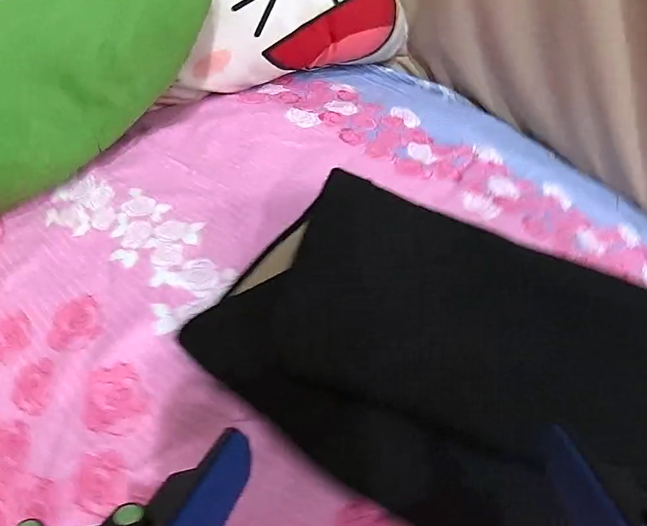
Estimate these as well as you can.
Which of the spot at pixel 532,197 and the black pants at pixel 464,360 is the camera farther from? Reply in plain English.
When the spot at pixel 532,197 and the black pants at pixel 464,360 are compared by camera distance, the farther is the spot at pixel 532,197.
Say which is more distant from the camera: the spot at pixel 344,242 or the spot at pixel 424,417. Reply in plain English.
When the spot at pixel 344,242 and the spot at pixel 424,417 are compared by camera distance, the farther is the spot at pixel 344,242.
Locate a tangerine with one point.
I don't see the tangerine anywhere in the frame.
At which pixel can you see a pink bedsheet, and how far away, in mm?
68,360, 185 mm
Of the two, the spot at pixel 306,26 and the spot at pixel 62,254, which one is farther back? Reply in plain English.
Of the two, the spot at pixel 306,26 and the spot at pixel 62,254, the farther is the spot at pixel 306,26.
